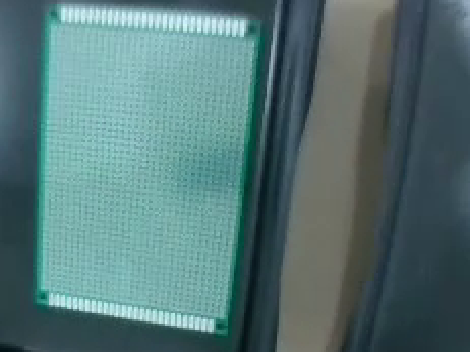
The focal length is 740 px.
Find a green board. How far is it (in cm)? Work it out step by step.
Pixel: (149, 90)
Endpoints: (133, 319), (155, 10)
Apparent size = sqrt((155 - 133)^2 + (319 - 10)^2) = 310 px
True size: about 11.9 cm
Distance from the camera = focal length * true size / apparent size = 740 * 11.9 / 310 = 28.4 cm
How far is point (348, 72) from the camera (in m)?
0.247
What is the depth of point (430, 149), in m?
0.247
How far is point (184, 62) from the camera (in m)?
0.256
